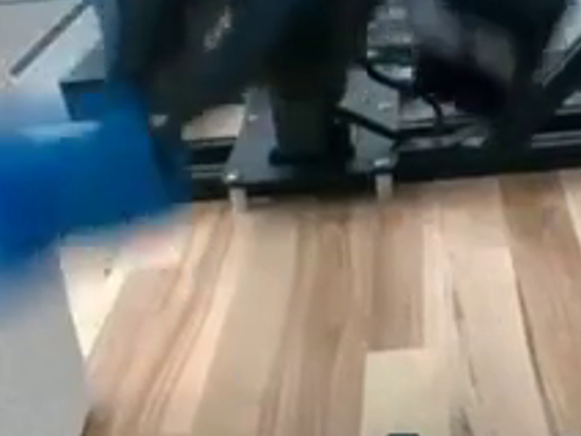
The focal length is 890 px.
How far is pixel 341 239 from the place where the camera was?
2.033 ft

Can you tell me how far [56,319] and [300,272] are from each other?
0.596 ft

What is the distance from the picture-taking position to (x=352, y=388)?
0.474 meters

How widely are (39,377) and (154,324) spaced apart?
142 mm

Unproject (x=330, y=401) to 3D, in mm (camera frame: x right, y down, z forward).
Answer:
(22, 98, 468)

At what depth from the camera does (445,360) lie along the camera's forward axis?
0.479 metres

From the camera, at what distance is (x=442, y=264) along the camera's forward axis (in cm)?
56.7

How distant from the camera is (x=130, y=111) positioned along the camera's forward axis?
0.255m

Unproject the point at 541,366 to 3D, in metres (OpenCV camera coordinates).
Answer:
(0.135, 0.079, 0.461)

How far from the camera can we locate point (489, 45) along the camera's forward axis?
26.7 cm

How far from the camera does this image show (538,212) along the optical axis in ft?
1.997

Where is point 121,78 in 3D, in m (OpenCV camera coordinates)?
(-0.045, -0.038, 0.262)

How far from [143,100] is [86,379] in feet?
0.894

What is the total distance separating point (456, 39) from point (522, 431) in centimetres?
22.4

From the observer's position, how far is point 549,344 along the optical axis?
0.476 m

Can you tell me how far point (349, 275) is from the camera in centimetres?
57.7

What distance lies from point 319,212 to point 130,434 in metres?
0.248

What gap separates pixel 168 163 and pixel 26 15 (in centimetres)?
452.5
